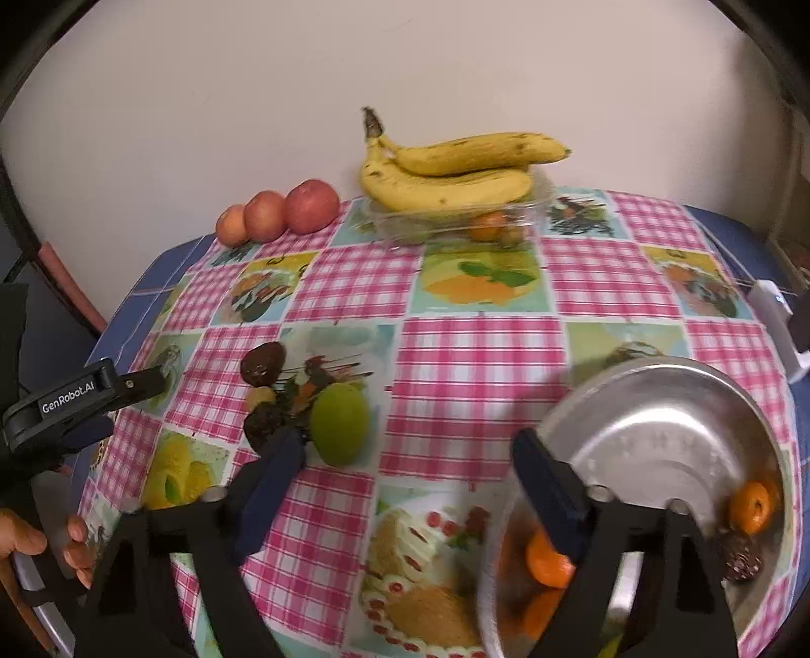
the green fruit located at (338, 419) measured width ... 37 mm
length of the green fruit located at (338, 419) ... 53 mm
